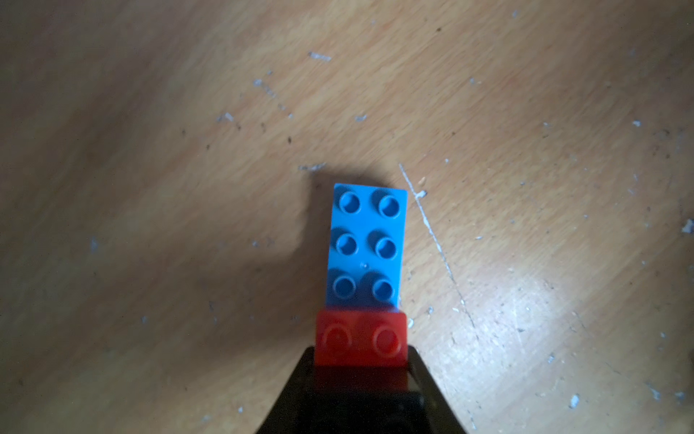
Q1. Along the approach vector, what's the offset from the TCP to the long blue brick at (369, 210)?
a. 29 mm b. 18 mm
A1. a

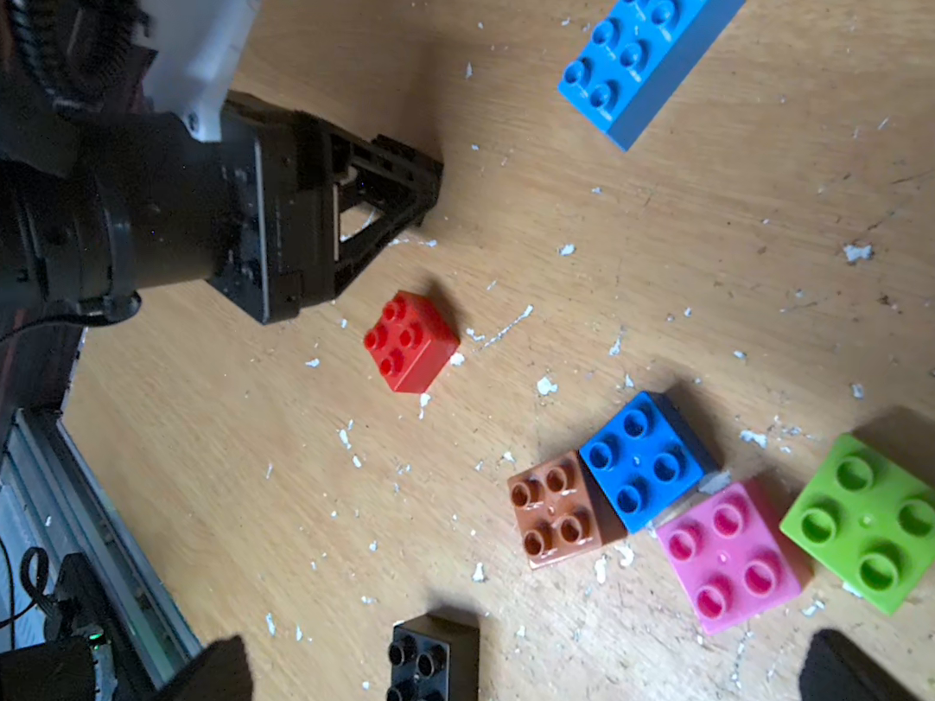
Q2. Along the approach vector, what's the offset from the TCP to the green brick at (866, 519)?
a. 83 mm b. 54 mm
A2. b

